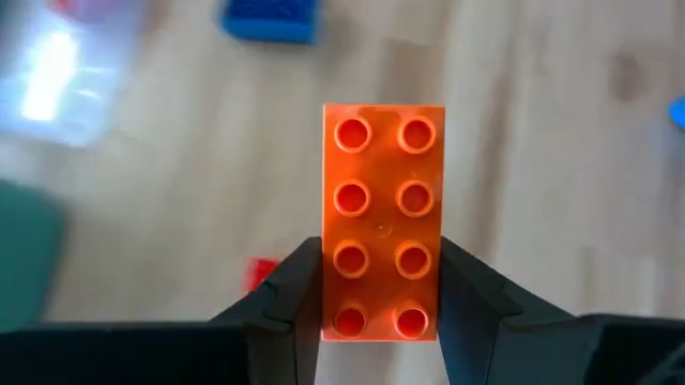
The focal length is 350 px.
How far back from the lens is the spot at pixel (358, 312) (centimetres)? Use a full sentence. From where the picture was taken, the spot at pixel (358, 312) is about 9.1 cm away.
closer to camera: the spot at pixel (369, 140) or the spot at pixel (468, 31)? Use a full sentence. Of the spot at pixel (369, 140) and the spot at pixel (468, 31), the shallower in depth is the spot at pixel (369, 140).
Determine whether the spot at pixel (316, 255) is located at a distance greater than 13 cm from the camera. no
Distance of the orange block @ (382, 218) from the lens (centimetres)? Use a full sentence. Relative to the camera, the orange block @ (382, 218) sits at a depth of 9.1 cm.
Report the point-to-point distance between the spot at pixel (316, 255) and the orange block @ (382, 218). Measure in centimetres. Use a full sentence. The distance from the spot at pixel (316, 255) to the orange block @ (382, 218) is 2.0 cm.
